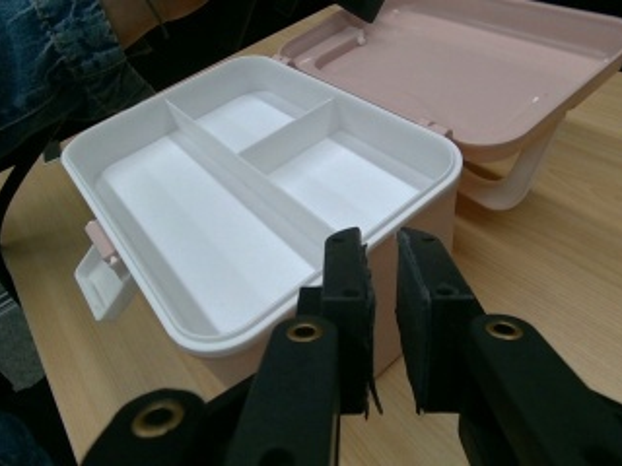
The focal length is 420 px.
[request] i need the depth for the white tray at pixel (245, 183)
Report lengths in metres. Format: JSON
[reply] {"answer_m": 0.252}
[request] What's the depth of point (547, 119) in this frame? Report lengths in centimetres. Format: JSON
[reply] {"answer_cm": 23.9}
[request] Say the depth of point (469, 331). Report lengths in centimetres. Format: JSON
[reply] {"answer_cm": 6.8}
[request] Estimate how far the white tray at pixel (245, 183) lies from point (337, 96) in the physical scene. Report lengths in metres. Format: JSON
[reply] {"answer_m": 0.079}
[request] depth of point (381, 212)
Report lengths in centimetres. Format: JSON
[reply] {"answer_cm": 22.2}
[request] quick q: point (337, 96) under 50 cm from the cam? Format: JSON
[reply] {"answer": true}
